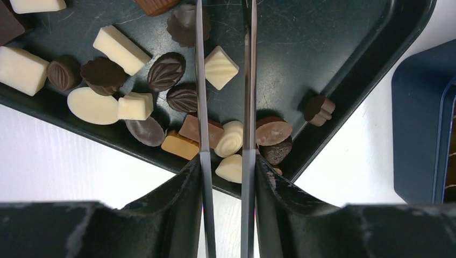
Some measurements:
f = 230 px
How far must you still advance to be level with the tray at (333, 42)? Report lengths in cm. 10.2 centimeters
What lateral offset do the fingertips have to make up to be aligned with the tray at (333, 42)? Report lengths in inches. Right by 3.5 inches
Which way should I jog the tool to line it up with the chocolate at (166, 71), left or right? Left
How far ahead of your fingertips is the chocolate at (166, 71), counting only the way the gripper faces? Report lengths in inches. 2.7 inches
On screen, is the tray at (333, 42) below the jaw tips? No
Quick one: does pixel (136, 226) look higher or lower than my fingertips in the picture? Lower
